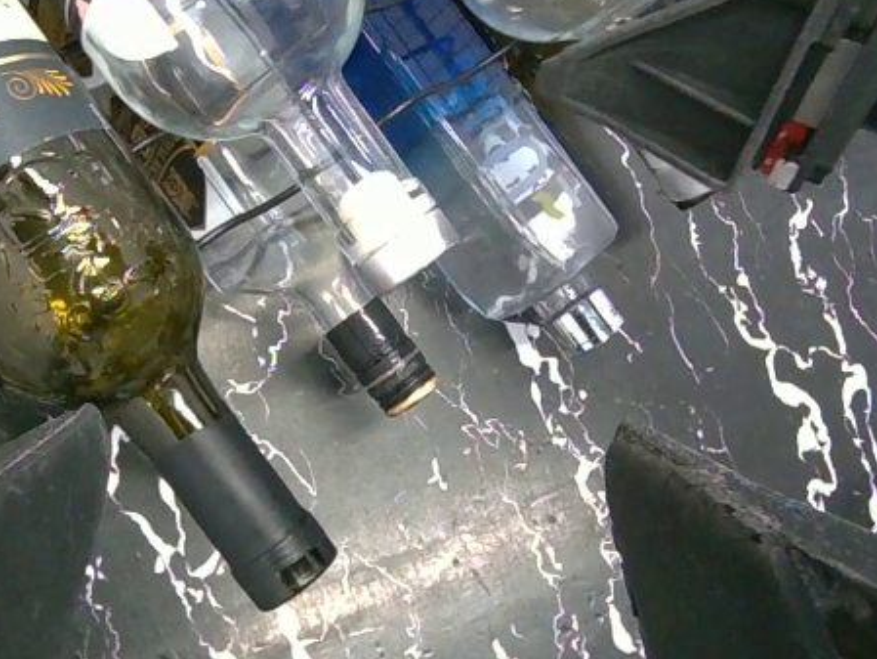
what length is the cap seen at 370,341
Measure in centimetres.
4.7cm
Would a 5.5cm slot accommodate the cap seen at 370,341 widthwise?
yes
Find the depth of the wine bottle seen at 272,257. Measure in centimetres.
35.3cm
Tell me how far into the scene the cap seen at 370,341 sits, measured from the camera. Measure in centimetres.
36.2cm
